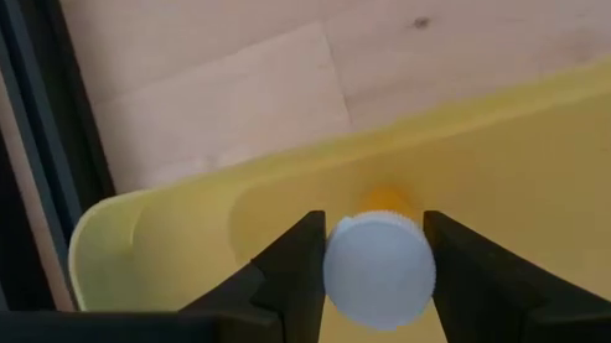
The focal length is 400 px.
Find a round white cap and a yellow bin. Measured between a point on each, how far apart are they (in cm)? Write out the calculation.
Round white cap: pixel (379, 266), depth: about 9.1 cm
Yellow bin: pixel (578, 165), depth: about 13.7 cm
Gap in the image plane: about 7.6 cm
Depth gap = 13.7 - 9.1 = 4.6 cm
Distance = sqrt(gap in the image plane^2 + depth gap^2) = sqrt(7.6^2 + 4.6^2) = 8.9 cm
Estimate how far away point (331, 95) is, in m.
0.153
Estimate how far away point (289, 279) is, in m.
0.068
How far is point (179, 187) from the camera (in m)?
0.168
